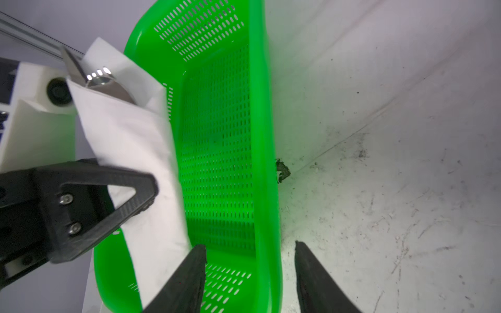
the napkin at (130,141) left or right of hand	left
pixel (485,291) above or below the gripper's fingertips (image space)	below
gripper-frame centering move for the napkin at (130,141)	8.2 centimetres to the left and 3.7 centimetres up
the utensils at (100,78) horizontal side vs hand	left
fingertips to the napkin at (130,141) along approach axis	5.4 centimetres
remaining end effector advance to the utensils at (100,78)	8.4 centimetres
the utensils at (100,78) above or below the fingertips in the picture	above
